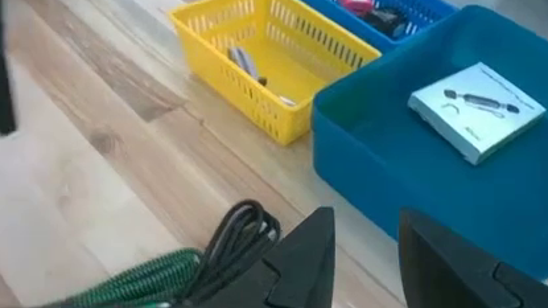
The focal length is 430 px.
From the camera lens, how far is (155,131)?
358 mm

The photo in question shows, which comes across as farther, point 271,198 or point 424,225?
point 271,198

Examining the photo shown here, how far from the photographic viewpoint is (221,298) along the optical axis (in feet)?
0.21

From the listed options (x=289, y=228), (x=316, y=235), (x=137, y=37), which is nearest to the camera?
(x=316, y=235)

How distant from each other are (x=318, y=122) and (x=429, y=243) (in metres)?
0.21

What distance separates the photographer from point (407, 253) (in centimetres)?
9.3

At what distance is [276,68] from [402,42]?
0.418 ft

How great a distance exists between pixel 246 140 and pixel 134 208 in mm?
100

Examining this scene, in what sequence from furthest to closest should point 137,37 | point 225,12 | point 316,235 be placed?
point 137,37 > point 225,12 > point 316,235

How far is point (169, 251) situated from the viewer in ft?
0.94

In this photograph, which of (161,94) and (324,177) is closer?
(324,177)

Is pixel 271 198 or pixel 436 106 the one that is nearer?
pixel 271 198

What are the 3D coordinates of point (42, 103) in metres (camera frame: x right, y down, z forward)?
(-0.185, -0.041, 0.370)

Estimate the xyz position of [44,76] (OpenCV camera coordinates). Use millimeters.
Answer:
(-195, -67, 391)

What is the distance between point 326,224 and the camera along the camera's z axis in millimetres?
93

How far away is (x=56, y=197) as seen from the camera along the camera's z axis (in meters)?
0.31

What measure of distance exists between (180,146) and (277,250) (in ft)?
0.92

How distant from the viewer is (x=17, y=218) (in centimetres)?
29.9

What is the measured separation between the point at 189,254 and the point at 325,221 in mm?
198

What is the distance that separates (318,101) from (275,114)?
0.04 metres

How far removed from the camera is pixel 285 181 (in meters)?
0.33

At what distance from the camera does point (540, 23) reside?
2.28m

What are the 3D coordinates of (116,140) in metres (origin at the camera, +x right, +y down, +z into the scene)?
(-0.120, -0.010, 0.348)
